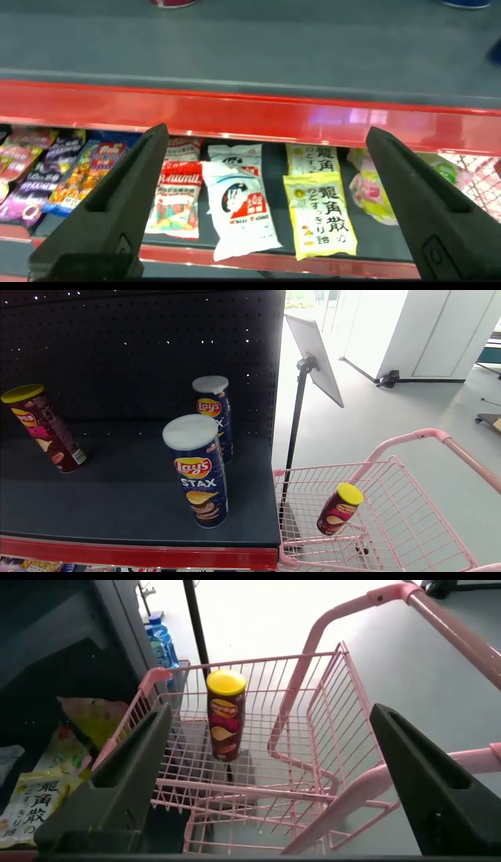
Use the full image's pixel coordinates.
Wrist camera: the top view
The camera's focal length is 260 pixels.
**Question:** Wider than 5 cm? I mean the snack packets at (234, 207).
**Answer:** yes

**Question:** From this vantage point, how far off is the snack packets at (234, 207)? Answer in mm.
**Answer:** about 545 mm

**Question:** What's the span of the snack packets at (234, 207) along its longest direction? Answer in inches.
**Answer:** about 7 in

